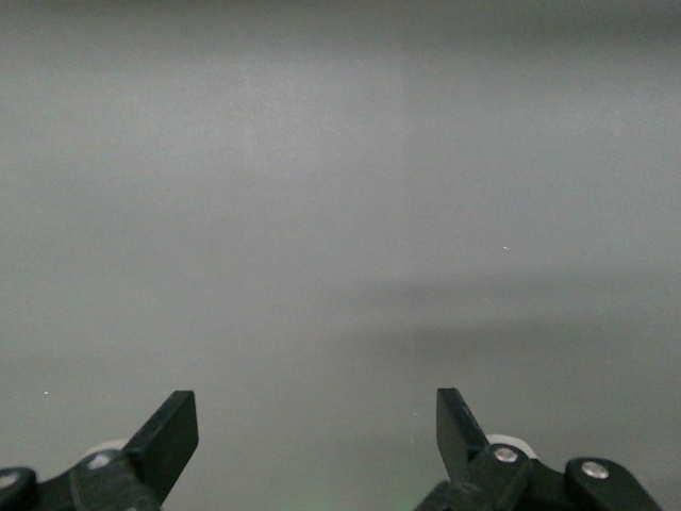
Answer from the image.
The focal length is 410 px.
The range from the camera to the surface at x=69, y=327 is 61.2 cm.
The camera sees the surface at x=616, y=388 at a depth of 61.5 cm.
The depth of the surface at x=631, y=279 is 58.5 cm.
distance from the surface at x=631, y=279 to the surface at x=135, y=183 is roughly 71.5 cm
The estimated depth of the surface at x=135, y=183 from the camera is 57.3 cm.
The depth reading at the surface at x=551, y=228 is 57.4 cm.
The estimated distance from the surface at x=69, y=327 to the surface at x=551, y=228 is 71.7 cm.
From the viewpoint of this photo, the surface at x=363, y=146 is 55.9 cm away.
